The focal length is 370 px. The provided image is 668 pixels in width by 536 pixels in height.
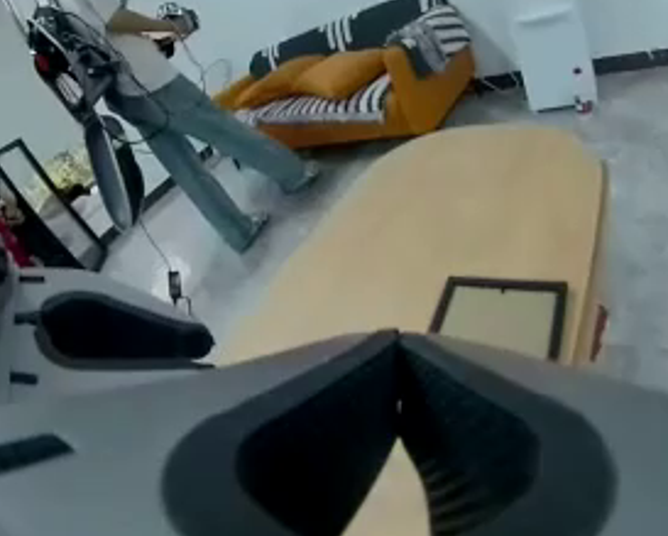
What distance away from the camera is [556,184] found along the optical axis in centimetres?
47.4

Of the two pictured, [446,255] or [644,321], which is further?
[644,321]

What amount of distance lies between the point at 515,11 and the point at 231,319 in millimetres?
1595

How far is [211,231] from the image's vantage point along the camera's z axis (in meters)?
2.051

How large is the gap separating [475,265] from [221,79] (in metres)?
2.664

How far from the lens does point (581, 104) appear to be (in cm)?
110.4

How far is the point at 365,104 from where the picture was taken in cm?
137.9

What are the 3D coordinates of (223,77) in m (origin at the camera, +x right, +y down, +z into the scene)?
(-0.867, -1.353, 2.501)

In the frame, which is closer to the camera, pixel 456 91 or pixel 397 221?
pixel 397 221

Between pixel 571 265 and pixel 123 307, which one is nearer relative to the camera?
pixel 123 307

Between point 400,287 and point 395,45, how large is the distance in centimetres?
104.5

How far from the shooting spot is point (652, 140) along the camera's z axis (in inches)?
35.04

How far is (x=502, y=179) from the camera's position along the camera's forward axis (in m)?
0.540

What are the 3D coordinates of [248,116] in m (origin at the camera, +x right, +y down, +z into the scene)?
(-0.506, -0.823, 1.974)

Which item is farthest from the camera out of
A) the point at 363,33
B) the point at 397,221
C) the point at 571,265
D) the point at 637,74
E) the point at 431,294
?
the point at 363,33

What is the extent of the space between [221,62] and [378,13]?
146.4cm

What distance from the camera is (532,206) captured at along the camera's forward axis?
0.473 metres

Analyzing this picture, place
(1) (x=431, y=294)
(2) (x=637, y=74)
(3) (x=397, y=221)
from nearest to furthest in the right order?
(1) (x=431, y=294) < (3) (x=397, y=221) < (2) (x=637, y=74)

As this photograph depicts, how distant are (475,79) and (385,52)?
0.709 m

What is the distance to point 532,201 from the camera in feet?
1.576

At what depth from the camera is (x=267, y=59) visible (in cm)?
223.5

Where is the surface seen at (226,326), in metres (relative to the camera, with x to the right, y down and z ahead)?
(-0.401, 0.225, 1.448)

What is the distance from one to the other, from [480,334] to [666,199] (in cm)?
85.4
